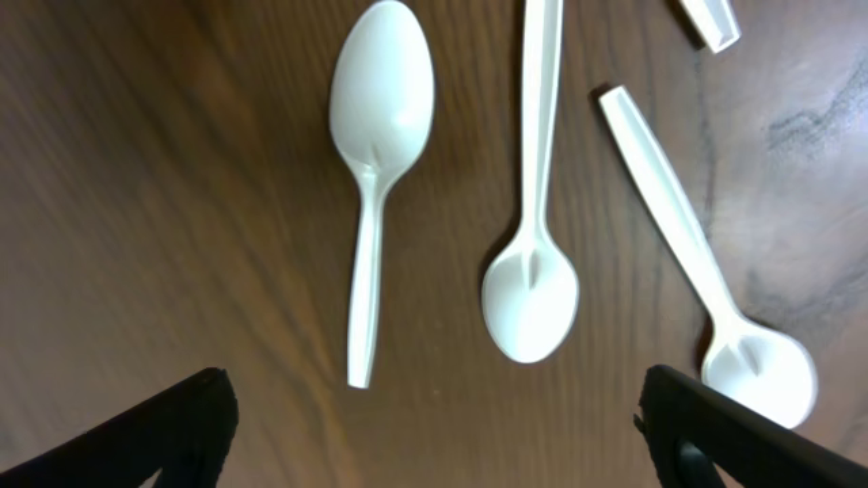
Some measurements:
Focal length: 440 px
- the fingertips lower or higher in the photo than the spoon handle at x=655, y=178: lower
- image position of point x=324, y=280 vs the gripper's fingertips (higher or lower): higher
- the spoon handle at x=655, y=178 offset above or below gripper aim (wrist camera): up by 28 mm
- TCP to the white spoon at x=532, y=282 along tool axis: 84 mm
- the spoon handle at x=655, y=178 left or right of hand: right
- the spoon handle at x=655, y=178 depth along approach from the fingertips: 78 mm
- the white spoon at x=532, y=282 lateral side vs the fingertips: right
